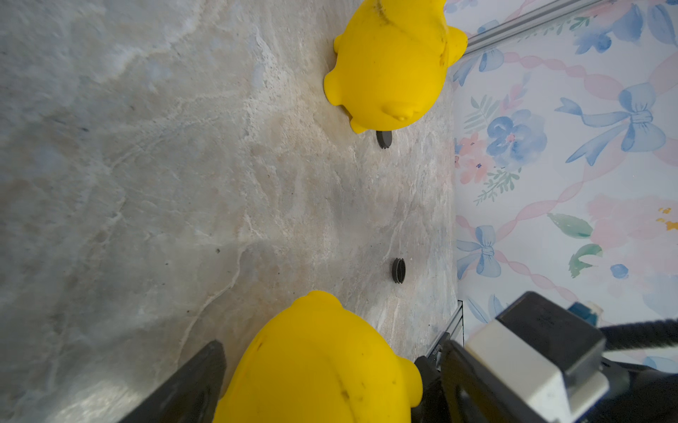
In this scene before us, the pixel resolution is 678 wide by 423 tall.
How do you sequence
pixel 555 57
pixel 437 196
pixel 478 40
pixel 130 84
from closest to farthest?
pixel 130 84, pixel 437 196, pixel 555 57, pixel 478 40

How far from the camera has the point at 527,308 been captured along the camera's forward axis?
11.1 cm

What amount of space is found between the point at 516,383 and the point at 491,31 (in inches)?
33.43

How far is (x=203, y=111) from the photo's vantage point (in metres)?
0.140

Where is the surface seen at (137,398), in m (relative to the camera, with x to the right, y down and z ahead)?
(-0.094, 0.082, 0.113)

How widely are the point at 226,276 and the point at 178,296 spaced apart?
0.027 metres

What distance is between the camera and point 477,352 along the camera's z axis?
10.7cm

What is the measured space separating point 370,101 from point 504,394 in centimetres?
20.0

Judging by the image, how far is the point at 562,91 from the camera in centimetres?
58.4

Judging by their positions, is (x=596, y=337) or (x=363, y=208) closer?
(x=596, y=337)

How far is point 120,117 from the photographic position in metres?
0.110

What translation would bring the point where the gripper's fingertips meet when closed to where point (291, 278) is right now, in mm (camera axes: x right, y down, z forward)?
(-34, -4, 94)

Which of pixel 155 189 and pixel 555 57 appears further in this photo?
pixel 555 57

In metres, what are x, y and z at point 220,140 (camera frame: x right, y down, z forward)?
(-0.071, -0.044, 0.147)

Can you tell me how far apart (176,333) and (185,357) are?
0.046 feet

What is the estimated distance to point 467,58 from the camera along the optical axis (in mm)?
708

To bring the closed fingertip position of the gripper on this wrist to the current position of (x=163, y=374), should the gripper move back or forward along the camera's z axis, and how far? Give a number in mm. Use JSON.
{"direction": "forward", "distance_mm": 26}

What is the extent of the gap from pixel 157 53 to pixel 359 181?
0.651 feet

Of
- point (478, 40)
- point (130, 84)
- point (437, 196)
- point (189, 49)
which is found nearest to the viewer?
point (130, 84)

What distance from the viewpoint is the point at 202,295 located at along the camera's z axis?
13.7 centimetres

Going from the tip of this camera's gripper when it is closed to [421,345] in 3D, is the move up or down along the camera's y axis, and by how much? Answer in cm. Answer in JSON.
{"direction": "down", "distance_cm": 17.3}

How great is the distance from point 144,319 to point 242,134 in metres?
0.112

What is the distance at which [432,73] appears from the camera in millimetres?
191

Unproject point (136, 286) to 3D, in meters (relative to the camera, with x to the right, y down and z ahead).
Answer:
(-0.095, 0.032, 0.114)

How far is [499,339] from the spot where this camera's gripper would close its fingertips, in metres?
0.075

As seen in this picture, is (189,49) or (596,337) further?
(189,49)

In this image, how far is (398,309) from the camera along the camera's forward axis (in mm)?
357
